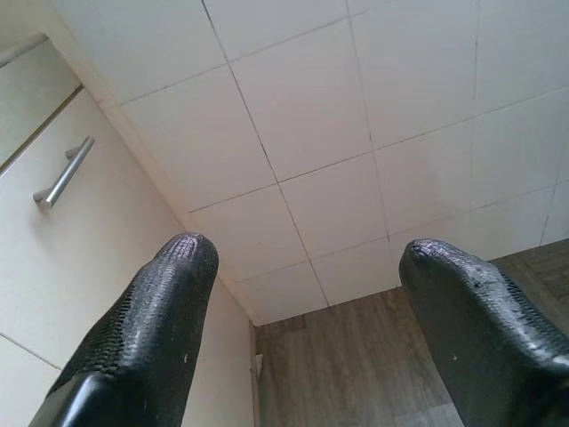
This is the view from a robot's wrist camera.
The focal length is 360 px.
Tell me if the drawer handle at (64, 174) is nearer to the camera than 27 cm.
No
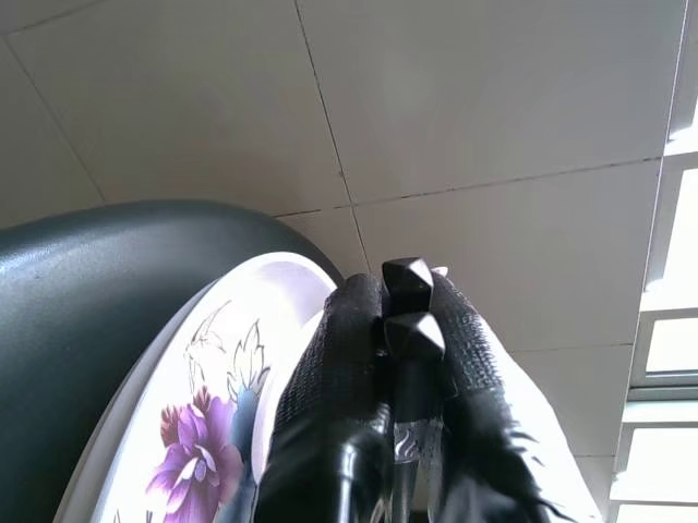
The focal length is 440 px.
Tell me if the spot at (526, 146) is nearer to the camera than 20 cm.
No
